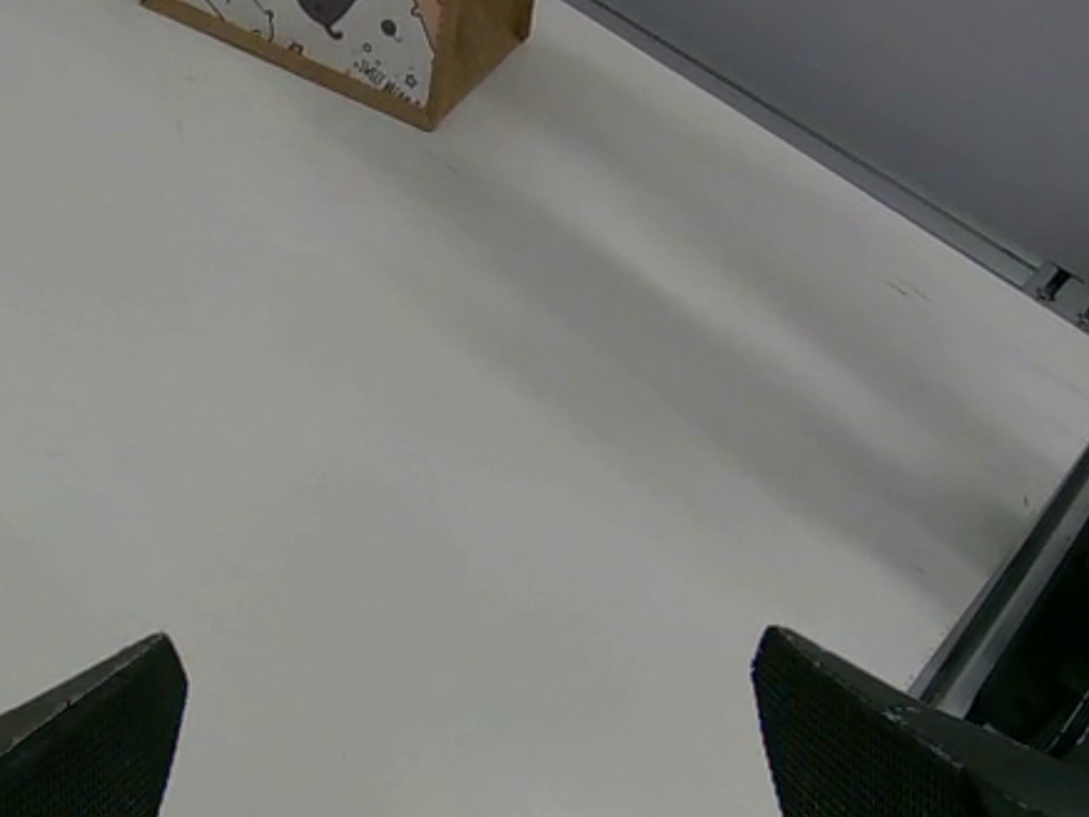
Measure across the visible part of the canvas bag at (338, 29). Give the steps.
Physical size: about 21.0 cm
Edge pixels: (198, 29), (529, 29)
Size in the image = 529 - 198 = 331 px
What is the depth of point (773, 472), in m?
0.472
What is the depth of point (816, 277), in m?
0.562
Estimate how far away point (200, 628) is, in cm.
37.8
